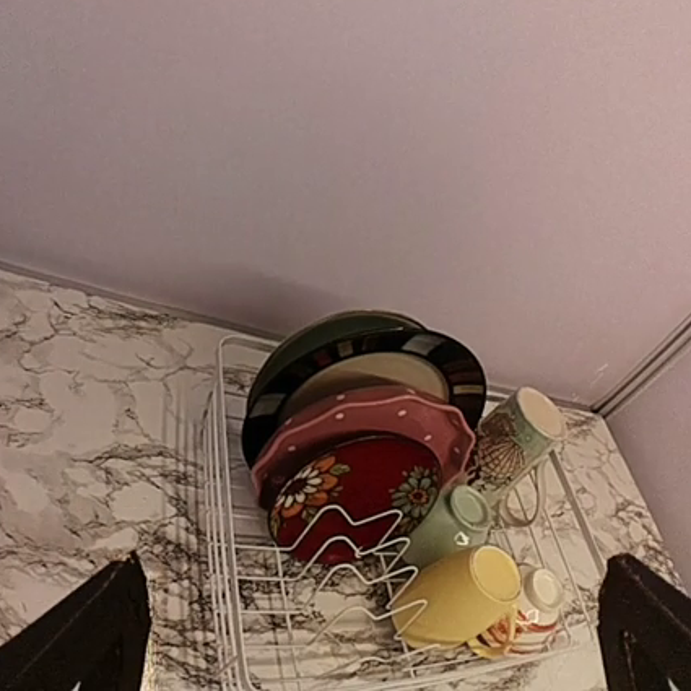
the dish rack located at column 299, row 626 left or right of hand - Left.
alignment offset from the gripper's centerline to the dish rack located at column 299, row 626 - 0.060 m to the left; 0.339 m down.
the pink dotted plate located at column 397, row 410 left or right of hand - Right.
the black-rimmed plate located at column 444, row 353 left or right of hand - Right.
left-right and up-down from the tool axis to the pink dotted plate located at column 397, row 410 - 0.023 m to the right; 0.164 m down.
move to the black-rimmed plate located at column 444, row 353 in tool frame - 0.063 m to the right; 0.133 m down; 0.334 m forward.
